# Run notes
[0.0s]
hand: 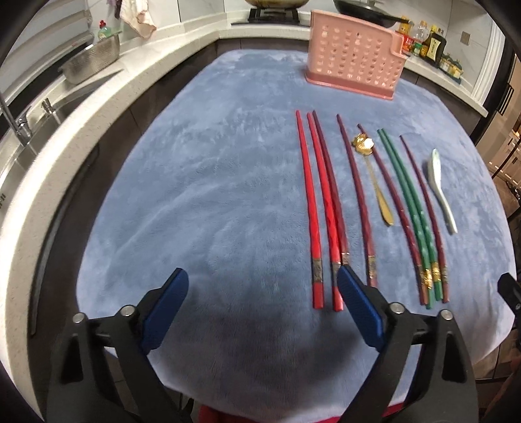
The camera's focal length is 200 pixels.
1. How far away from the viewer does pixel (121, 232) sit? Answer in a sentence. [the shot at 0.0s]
I'd say 6.6 inches.
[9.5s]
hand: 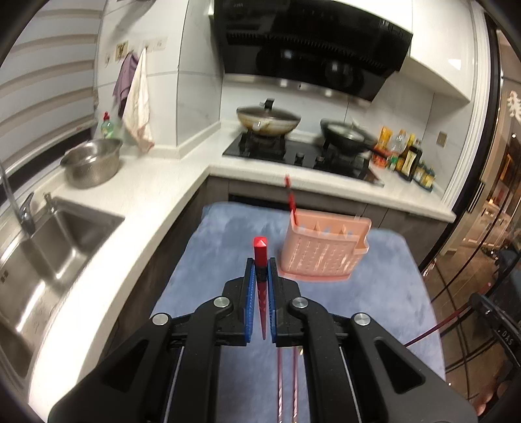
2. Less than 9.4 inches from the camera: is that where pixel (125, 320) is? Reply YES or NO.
NO
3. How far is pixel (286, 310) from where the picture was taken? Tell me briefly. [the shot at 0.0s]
Looks like 5.3 inches.
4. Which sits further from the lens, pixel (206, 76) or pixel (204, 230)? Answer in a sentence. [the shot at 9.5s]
It would be pixel (206, 76).
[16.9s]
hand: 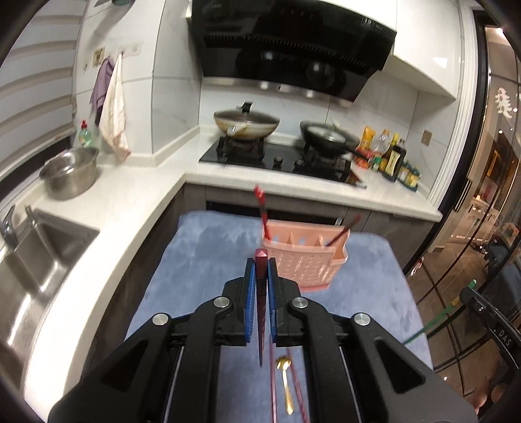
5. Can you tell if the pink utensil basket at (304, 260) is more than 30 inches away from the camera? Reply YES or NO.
NO
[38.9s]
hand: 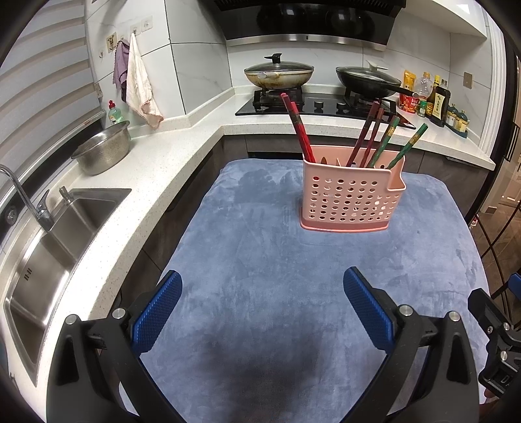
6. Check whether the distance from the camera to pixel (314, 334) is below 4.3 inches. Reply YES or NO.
NO
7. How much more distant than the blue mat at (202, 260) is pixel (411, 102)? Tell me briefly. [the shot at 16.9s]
About 19.6 inches further away.
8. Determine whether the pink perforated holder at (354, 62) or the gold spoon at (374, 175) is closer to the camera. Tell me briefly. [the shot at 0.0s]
Going with the gold spoon.
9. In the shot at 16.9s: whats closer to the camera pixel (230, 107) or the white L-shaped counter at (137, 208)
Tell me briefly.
The white L-shaped counter at (137, 208), it seems.
